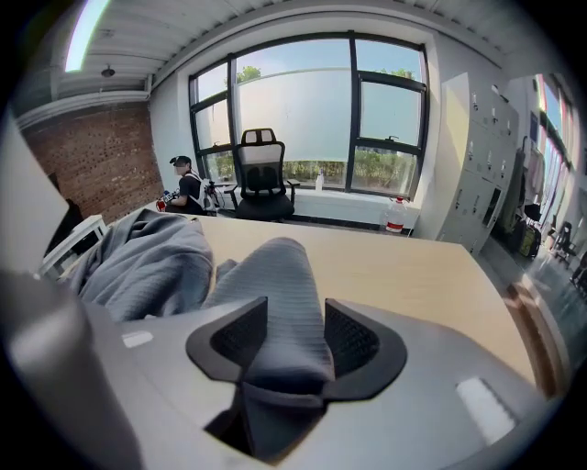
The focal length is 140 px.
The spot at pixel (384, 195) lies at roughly 1.63 meters from the camera.
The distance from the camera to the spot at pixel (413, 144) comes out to 1.22 meters.
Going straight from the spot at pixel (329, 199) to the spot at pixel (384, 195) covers 0.78 meters.
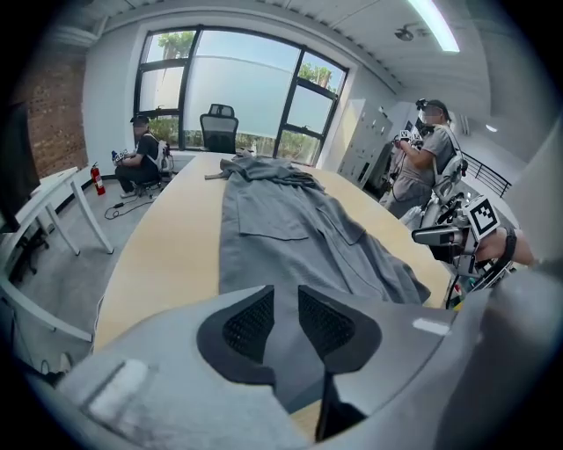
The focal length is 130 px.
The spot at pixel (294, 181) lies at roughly 0.51 meters from the camera.
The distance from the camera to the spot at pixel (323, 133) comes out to 2.25 meters.
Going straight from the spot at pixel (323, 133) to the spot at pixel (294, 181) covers 2.45 meters.
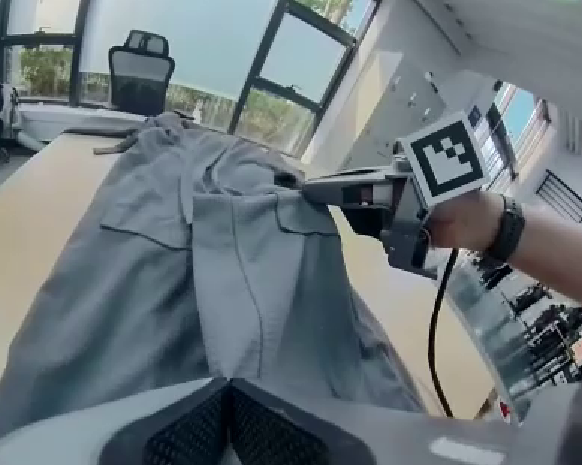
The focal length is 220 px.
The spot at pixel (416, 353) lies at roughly 0.35 meters from the camera.
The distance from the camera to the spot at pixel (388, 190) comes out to 0.24 meters.
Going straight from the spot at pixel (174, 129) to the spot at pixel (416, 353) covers 0.71 meters.
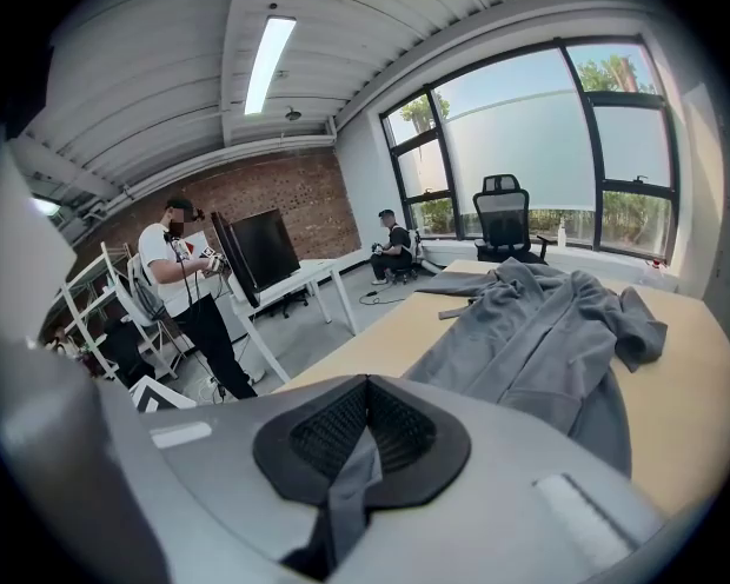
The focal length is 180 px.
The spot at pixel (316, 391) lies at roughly 0.08 meters from the camera.
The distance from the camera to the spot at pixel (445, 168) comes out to 1.86 meters.
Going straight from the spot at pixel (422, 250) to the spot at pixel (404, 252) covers 0.23 meters.
